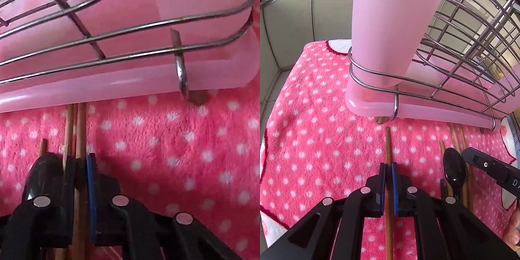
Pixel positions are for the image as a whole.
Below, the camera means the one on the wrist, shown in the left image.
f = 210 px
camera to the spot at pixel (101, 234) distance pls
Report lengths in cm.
7.0cm
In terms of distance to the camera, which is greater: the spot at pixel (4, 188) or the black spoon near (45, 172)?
the spot at pixel (4, 188)
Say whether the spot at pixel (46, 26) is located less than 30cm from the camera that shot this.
yes
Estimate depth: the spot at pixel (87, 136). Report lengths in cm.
13.9cm
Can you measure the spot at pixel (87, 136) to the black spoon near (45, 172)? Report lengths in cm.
3.8cm
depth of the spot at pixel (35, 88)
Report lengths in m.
0.120m
